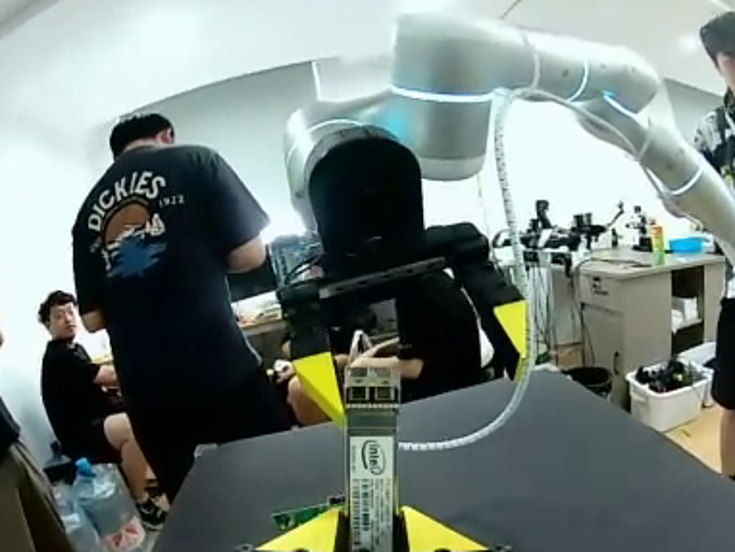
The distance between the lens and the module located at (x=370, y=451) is 0.10 m.
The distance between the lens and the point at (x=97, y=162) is 2.66 m.
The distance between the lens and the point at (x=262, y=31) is 2.42 m.
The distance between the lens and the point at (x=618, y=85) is 0.46 m.
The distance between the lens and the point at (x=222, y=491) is 0.50 m.
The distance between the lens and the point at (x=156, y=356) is 0.84 m.
